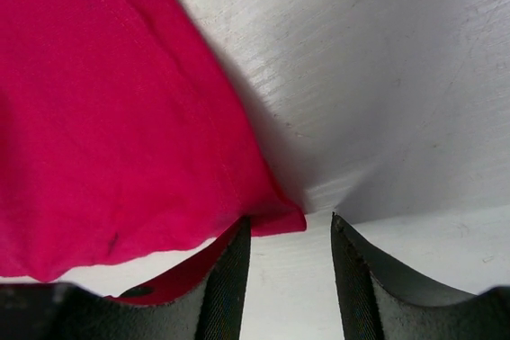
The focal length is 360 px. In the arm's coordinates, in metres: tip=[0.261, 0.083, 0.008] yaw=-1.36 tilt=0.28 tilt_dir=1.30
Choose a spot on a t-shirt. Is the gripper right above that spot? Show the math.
T-shirt: pixel (108, 114)
Where the gripper would land: (292, 215)
Gap right in the picture ≈ -0.072 m
Gap up in the picture ≈ 0.040 m
Picture right, in the arm's axes = (cos(yaw), sin(yaw)) = (cos(-1.36), sin(-1.36)) = (0.209, -0.978)
Picture up, in the arm's axes = (-sin(yaw), cos(yaw)) = (0.978, 0.209)
Move = gap right × picture right + gap up × picture up = -0.072 × (0.209, -0.978) + 0.040 × (0.978, 0.209) = (0.024, 0.079) m
New position = tip + move = (0.261, 0.083) + (0.024, 0.079) = (0.285, 0.162) m
Distance to move = √(0.024² + 0.079²) = 0.083 m
Lined up (within 0.02 m)? 0.083 ≥ 0.02, so no
